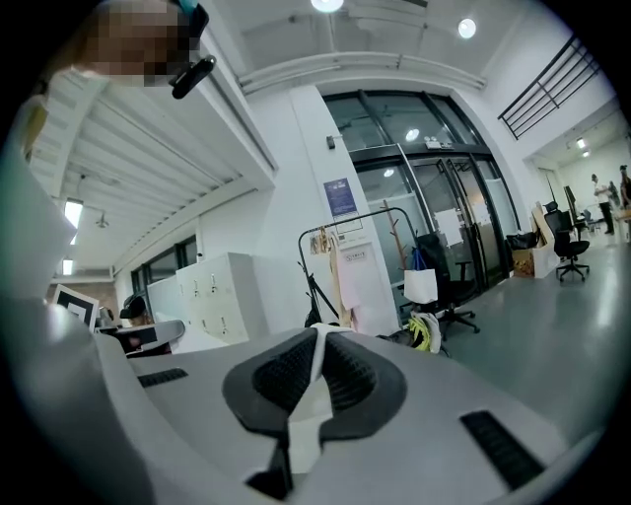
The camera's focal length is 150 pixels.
Given 1 metre, is the spot at <324, 157> nearer the camera than that? Reply YES or NO.
NO
I need to know if the spot at <369, 123> is closer than 1 metre to the camera. Reply YES or NO.
NO
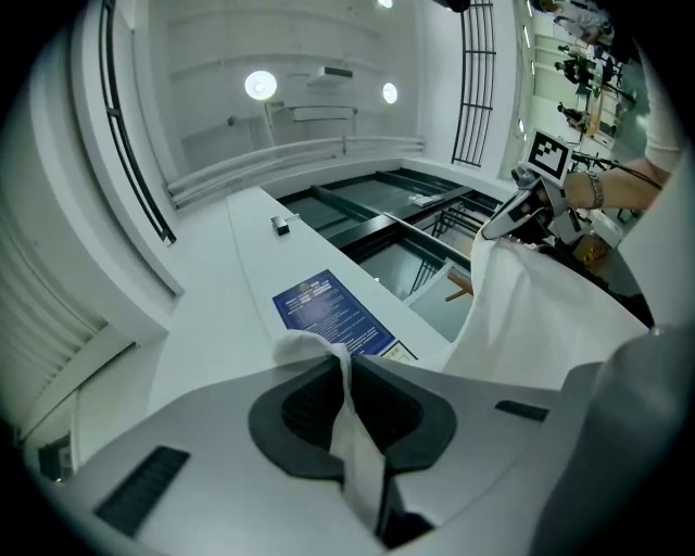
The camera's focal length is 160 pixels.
Given 2 metres, is the spot at <413, 305> nearer the camera than that? Reply YES or NO.
YES
I need to know if the spot at <397, 134> is closer than 10 metres to the camera. Reply YES or NO.
YES
